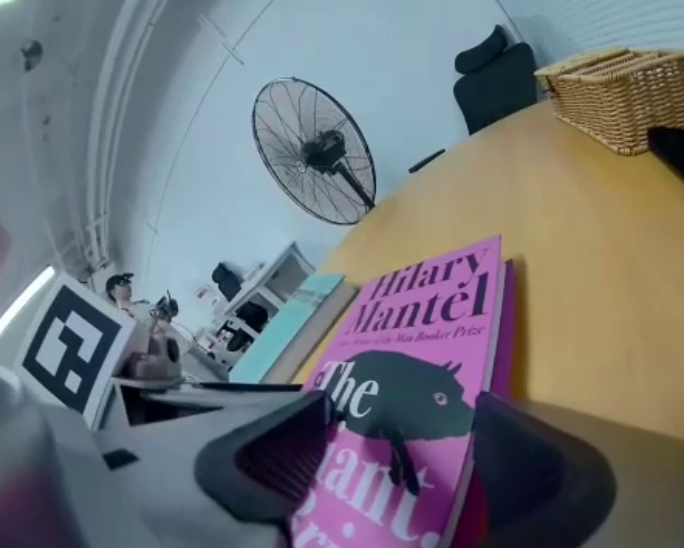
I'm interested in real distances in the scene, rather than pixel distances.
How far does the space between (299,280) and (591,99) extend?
2.345 m

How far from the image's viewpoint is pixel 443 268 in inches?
6.31

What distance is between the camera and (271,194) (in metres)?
1.860

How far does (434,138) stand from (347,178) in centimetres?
61.7

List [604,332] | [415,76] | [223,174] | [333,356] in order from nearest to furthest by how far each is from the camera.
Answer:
[604,332] < [333,356] < [415,76] < [223,174]

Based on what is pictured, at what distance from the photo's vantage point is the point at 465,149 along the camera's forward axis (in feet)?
1.691

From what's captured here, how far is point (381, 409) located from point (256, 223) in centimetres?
219.7

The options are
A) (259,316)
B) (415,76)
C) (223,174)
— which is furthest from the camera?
(259,316)

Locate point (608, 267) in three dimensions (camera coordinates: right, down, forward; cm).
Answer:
(16.8, -0.5, 8.9)

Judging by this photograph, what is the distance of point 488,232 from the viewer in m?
0.211

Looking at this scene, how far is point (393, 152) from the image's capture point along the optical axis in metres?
1.351

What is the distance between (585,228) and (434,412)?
0.593 ft

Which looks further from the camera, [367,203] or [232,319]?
[232,319]

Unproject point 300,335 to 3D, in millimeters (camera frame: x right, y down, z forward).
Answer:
(-55, 79, 308)

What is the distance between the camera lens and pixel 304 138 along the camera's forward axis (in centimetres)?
101.3

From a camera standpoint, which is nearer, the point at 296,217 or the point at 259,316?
the point at 296,217

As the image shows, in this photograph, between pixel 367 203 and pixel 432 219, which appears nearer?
pixel 432 219

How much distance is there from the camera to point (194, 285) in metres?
3.159

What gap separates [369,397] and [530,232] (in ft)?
0.632

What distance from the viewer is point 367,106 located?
1.229m

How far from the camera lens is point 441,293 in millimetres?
151

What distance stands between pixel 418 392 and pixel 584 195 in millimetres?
228

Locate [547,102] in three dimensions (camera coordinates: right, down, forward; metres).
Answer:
(0.491, -0.452, 0.368)
